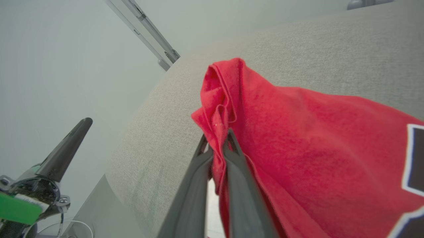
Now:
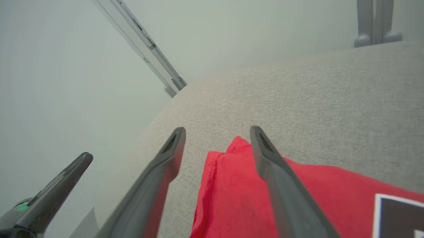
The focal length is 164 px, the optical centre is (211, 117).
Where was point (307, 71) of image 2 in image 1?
[296, 35]
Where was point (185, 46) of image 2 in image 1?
[177, 15]
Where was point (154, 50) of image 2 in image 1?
[144, 20]
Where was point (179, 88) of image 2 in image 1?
[173, 61]
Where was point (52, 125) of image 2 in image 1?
[50, 104]
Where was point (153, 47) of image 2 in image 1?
[143, 18]
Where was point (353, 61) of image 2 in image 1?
[337, 23]
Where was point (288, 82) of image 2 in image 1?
[277, 46]
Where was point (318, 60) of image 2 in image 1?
[307, 24]
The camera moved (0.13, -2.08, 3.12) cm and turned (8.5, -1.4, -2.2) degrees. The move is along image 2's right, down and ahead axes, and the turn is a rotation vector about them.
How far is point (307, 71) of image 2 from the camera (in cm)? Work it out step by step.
In image 1: (296, 35)
Lens distortion: small
With the camera's turn undone = (296, 35) rotated by (-8.5, 1.4, 2.2) degrees = (298, 66)
Parallax in x = 298 - 307 = -9 px, too small to triangulate
Depth ≈ 28.3 cm
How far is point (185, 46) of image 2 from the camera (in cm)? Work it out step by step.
In image 1: (177, 15)
Lens distortion: small
With the camera's turn undone = (177, 15) rotated by (-8.5, 1.4, 2.2) degrees = (187, 45)
Parallax in x = 187 - 185 = 2 px, too small to triangulate
Depth ≈ 90.6 cm
